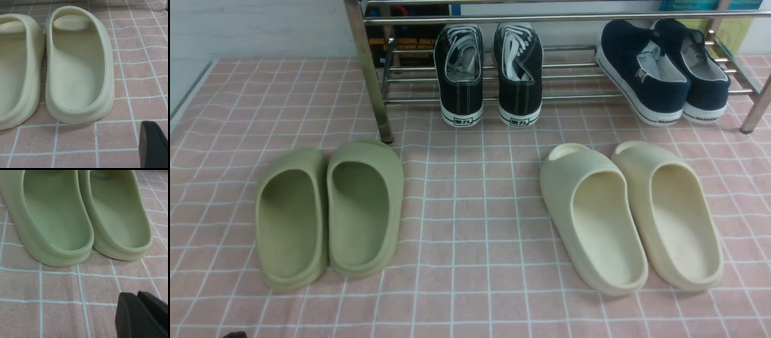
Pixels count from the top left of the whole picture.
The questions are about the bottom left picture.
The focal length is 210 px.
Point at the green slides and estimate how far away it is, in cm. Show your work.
Location: (66, 228)
Endpoints: (14, 223), (83, 204)
Size in the image = √((83 − 14)² + (223 − 204)²) = 72 px
Physical size ≈ 9.7 cm
Depth = focal length × physical size / size in the image = 210 × 9.7 / 72 = 28.3 cm
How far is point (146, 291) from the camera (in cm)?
26.5
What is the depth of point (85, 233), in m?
0.27
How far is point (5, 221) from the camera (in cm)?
29.9
